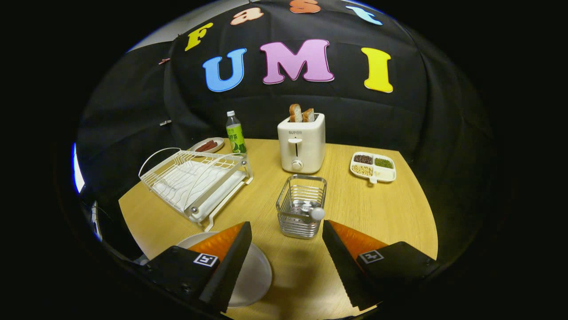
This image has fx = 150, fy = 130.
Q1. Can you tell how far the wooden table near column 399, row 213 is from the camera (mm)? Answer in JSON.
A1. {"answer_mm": 253}

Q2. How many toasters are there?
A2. One toaster.

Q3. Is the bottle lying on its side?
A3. No, the bottle is standing upright.

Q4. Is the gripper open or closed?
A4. The gripper is open.

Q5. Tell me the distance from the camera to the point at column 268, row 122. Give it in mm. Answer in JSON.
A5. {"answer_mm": 732}

